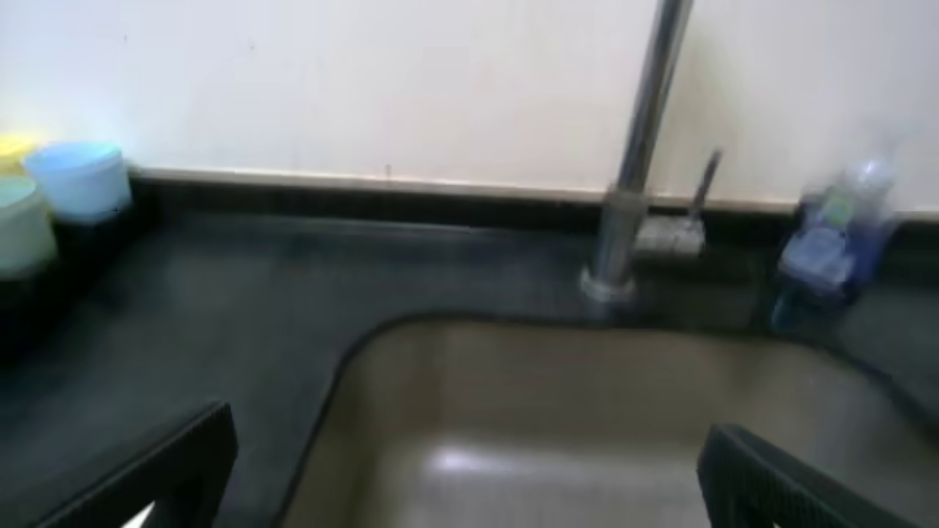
Which way, right or left, should the robot turn its wrist to bring the white plastic cup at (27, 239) to the middle of the picture?
Answer: Left.
Was the camera aimed too far right to have the faucet centred?
Answer: No.
To make the white plastic cup bump the faucet by a sideways shove, should the shove go rightward or leftward, as the camera sees it?
Answer: Rightward.
